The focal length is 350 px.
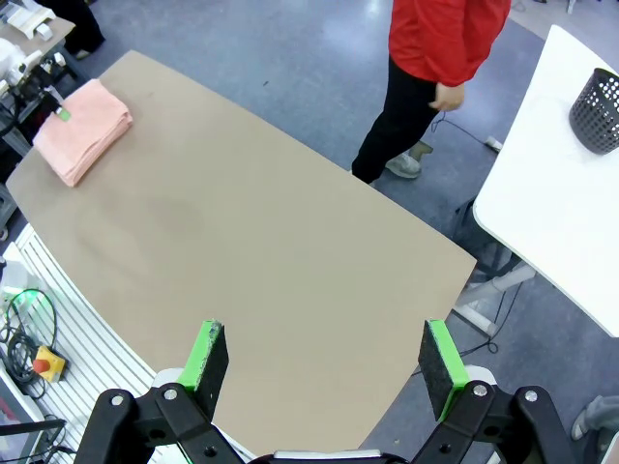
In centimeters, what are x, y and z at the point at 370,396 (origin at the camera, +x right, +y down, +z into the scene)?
(11.6, 30.6, 62.4)

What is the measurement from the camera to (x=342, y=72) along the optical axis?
2.011 meters

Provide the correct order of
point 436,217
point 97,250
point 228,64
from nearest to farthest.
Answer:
1. point 97,250
2. point 436,217
3. point 228,64

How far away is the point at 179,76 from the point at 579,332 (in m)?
2.207

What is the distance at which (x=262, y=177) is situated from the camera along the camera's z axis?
772 mm

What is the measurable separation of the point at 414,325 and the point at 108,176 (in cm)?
80.1

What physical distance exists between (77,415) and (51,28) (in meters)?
1.741

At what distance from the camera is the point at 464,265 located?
713 mm

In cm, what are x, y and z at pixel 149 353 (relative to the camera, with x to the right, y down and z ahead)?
(-33.3, 23.6, 64.2)

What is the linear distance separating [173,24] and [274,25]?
0.817 metres

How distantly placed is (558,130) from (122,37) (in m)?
2.950

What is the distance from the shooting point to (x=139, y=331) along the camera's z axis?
0.656 metres

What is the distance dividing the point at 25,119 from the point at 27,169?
57.42 inches

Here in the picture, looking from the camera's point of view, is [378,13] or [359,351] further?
[378,13]

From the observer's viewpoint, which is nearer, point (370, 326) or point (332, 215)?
point (370, 326)

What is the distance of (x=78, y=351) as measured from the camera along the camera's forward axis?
769mm

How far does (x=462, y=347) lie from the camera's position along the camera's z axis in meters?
1.496

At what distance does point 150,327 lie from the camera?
660 mm

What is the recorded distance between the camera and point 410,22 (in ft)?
2.485

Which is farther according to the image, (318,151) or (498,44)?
(498,44)

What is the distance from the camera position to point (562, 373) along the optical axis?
56.06 inches

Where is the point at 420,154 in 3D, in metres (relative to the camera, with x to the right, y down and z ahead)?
(0.592, -0.460, 1.795)

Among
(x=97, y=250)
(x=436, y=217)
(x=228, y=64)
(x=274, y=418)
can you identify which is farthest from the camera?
(x=228, y=64)
